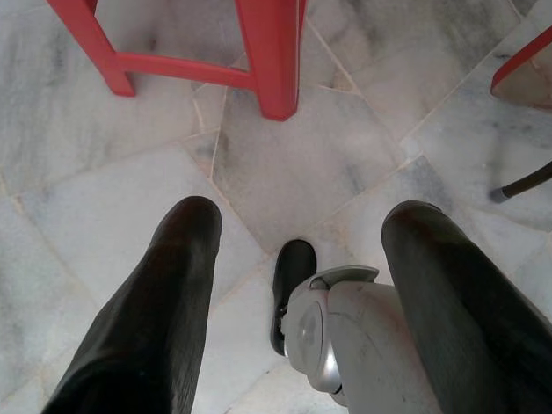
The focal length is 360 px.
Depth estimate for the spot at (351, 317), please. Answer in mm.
213 millimeters.

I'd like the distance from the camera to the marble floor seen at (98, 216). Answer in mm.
639 millimeters.

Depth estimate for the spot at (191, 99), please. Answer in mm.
651 millimeters.

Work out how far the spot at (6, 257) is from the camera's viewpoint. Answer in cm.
63.4 centimeters.

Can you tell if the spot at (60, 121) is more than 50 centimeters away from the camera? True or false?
True.

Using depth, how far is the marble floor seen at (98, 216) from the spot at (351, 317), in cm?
56.1 centimeters.

